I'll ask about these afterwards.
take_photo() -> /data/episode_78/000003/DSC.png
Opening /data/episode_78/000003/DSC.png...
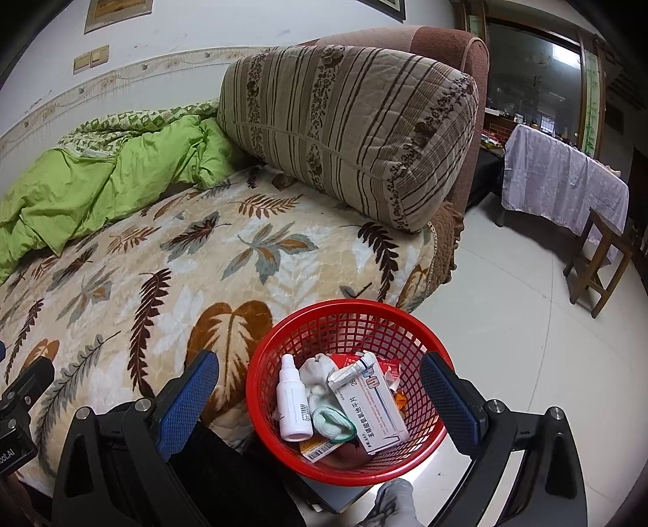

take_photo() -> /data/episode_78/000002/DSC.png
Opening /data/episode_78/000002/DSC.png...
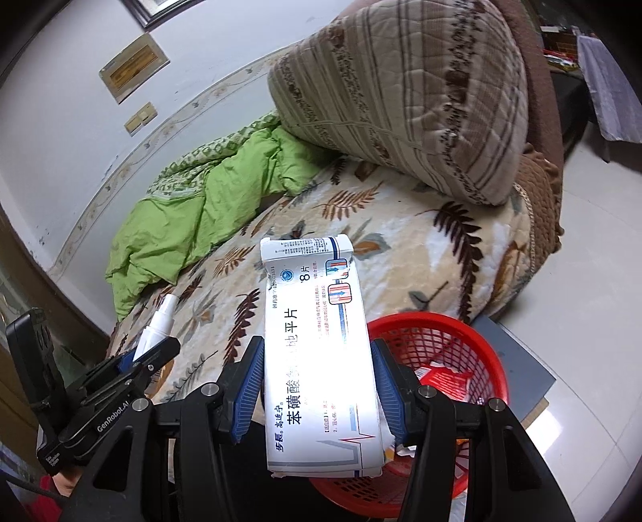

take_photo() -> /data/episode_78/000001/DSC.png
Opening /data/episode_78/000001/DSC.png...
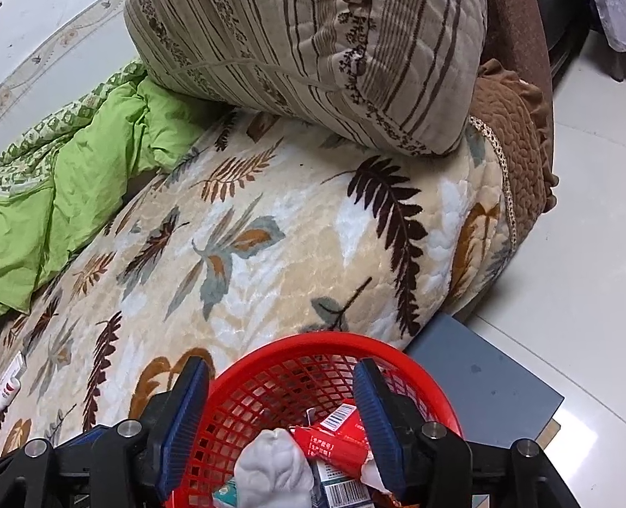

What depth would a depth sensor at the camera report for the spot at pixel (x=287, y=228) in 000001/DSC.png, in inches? roughly 13.5 in
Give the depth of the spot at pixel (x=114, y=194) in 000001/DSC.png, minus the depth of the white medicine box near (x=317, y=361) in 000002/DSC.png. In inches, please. 23.2 in
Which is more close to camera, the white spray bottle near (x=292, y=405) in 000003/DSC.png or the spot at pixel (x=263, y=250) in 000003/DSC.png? the white spray bottle near (x=292, y=405) in 000003/DSC.png
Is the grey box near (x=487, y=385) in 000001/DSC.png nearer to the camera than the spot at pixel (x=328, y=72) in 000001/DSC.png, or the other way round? the spot at pixel (x=328, y=72) in 000001/DSC.png
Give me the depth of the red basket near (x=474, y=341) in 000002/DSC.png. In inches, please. roughly 7.4 in
